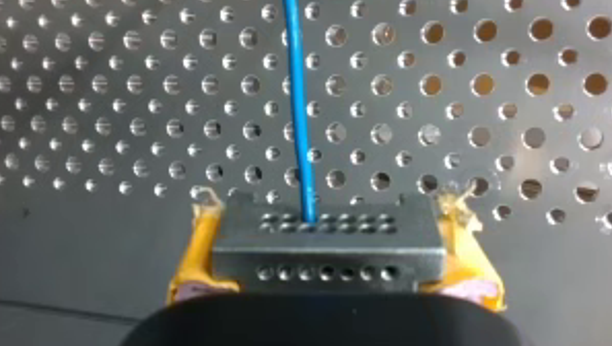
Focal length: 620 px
Input: Which has the larger depth value, the surface at x=182, y=130 or the perforated table at pixel x=559, y=93?
Output: the surface at x=182, y=130
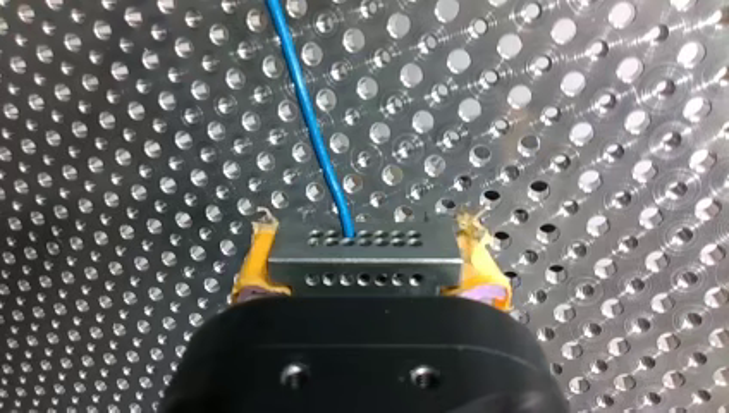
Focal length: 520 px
Input: Which has the larger depth value, the perforated table at pixel x=600, y=128 or the grey connector at pixel x=365, y=262?
Output: the perforated table
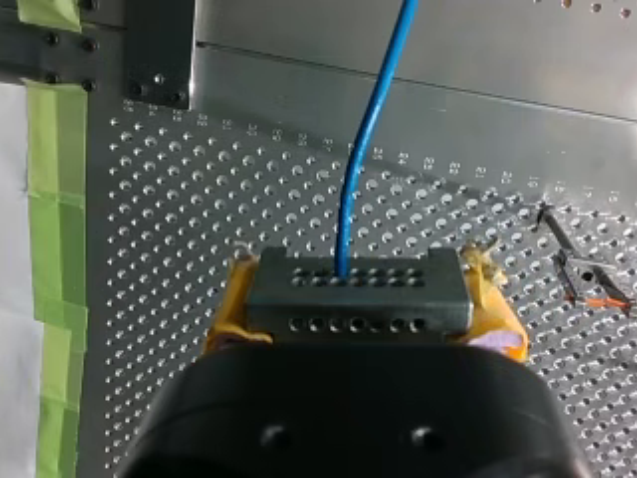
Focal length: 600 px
Input: Which has the larger depth value, the surface at x=245, y=84 or the surface at x=58, y=281?
Output: the surface at x=58, y=281
